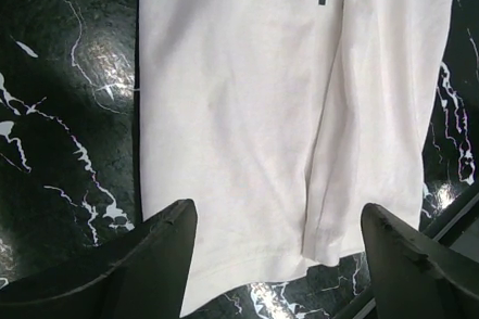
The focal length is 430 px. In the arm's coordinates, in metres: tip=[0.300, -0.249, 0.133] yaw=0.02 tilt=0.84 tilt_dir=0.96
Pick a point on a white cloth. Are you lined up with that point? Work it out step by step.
White cloth: pixel (295, 9)
Spot straight below the gripper: (172, 152)
Offset right in the image ~ 0.084 m
Offset up in the image ~ 0.083 m
Image right, in the arm's axes = (cos(yaw), sin(yaw)) = (cos(0.02), sin(0.02)) = (1.000, 0.020)
Image up, in the arm's axes = (-sin(yaw), cos(yaw)) = (-0.020, 1.000)
Move = offset right * image right + offset up * image up = 0.084 * (1.000, 0.020) + 0.083 * (-0.020, 1.000) = (0.082, 0.085) m
New position = tip + move = (0.300, -0.249) + (0.082, 0.085) = (0.382, -0.164) m
Distance to move = sqrt(0.082**2 + 0.085**2) = 0.118 m
Lined up (within 0.02 m)? 0.118 >= 0.02, so no
